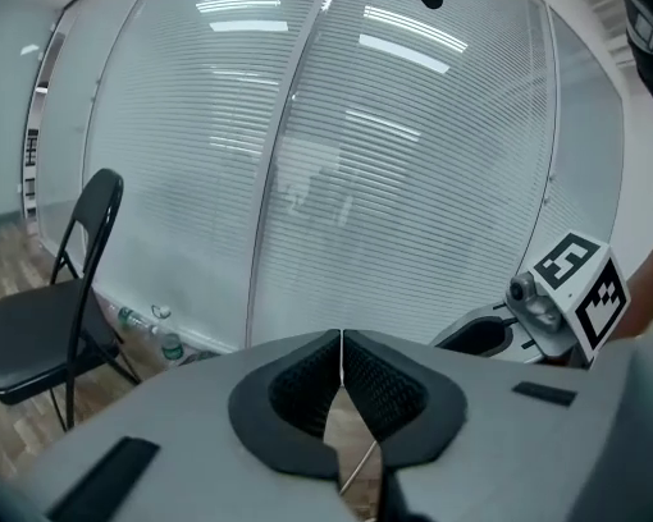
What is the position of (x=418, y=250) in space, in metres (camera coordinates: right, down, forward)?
(0.335, -0.035, 0.663)

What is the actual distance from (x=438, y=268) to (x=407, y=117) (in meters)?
0.563

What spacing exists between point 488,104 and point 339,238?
773mm

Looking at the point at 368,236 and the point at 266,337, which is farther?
the point at 266,337

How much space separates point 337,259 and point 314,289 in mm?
155

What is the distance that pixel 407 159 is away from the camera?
54.9 centimetres

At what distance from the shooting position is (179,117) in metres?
0.516

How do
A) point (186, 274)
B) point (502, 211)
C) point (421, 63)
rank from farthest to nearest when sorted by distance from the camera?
point (186, 274), point (502, 211), point (421, 63)

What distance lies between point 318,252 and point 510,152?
853 millimetres

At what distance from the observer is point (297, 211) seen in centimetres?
64.4

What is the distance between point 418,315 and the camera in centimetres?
76.6

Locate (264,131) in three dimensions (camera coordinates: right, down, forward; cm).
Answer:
(-21.0, -41.6, 53.2)

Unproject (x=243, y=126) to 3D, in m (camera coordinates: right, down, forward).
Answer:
(-0.284, -0.440, 0.528)

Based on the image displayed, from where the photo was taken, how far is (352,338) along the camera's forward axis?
102mm

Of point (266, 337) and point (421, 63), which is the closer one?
point (421, 63)

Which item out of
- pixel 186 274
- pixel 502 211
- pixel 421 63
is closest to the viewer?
pixel 421 63

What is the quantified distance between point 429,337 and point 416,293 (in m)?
0.264

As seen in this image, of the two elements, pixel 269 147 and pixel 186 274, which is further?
pixel 186 274

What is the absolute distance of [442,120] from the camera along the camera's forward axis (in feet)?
1.591

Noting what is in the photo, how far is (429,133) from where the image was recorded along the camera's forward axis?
0.508 metres

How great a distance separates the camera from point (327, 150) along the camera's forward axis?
0.559 meters

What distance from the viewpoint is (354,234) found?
2.168 feet

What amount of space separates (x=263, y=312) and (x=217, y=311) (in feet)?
0.704
